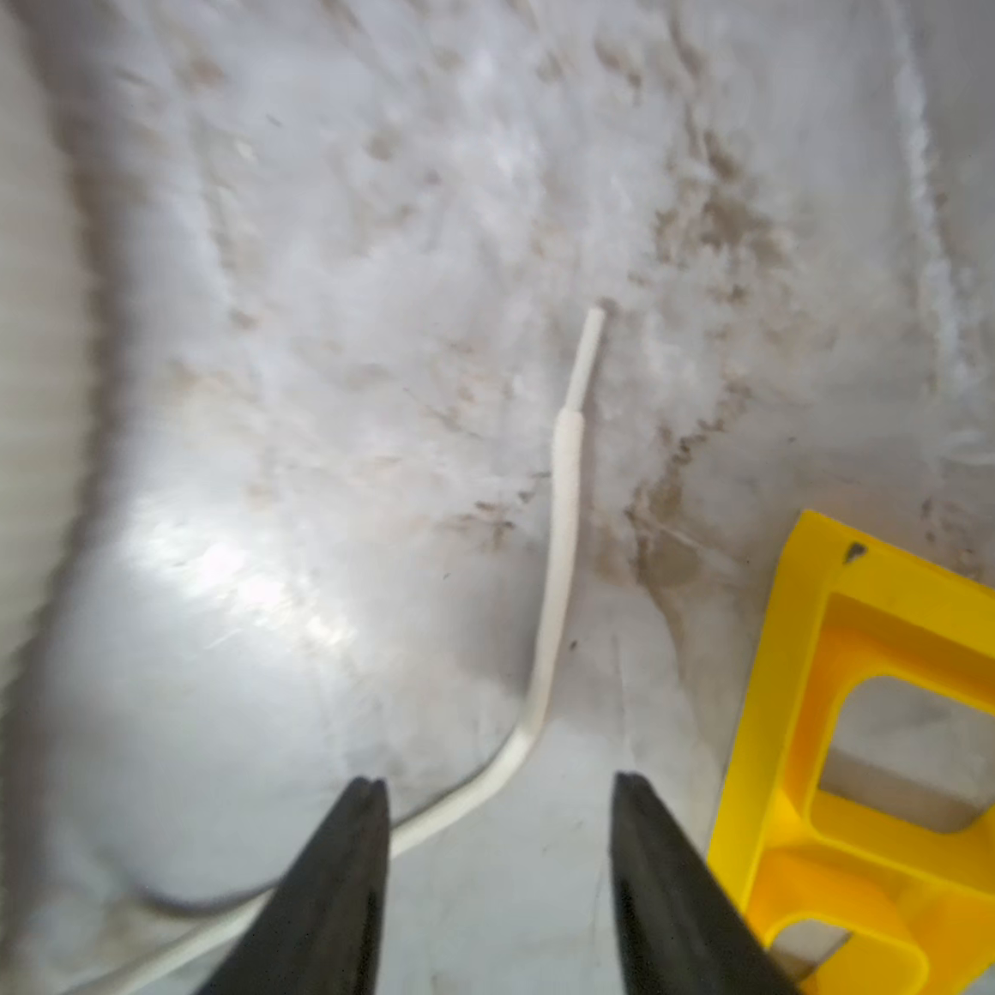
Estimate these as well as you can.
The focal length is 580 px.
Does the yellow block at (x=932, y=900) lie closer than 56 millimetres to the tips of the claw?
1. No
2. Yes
1
